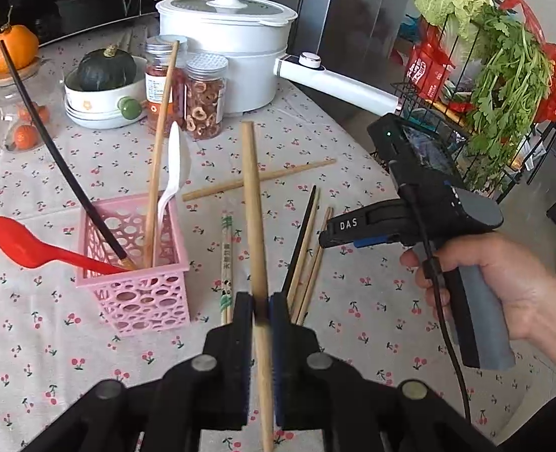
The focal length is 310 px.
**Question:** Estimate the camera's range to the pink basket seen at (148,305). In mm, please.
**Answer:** 212 millimeters.

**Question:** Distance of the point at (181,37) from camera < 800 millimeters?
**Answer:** Yes.

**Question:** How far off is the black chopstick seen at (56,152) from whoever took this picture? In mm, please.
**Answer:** 168 millimeters.

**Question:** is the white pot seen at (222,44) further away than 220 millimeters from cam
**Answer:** Yes.

